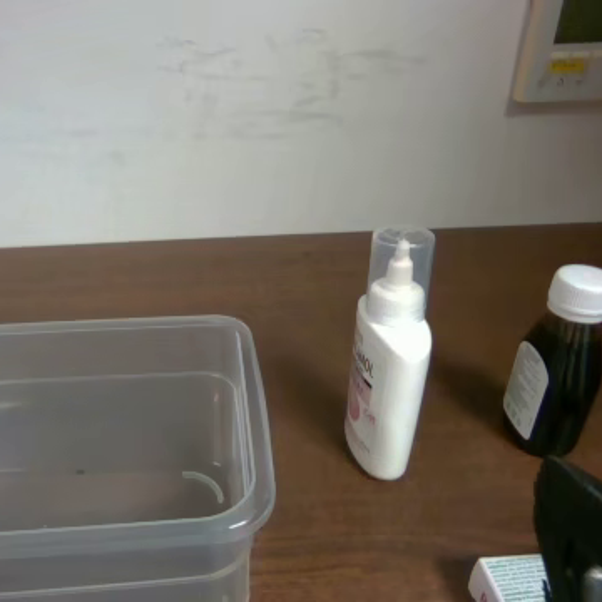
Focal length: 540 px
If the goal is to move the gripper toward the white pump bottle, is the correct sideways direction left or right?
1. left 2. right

2.

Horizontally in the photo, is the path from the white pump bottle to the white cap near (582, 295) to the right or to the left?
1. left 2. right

2.

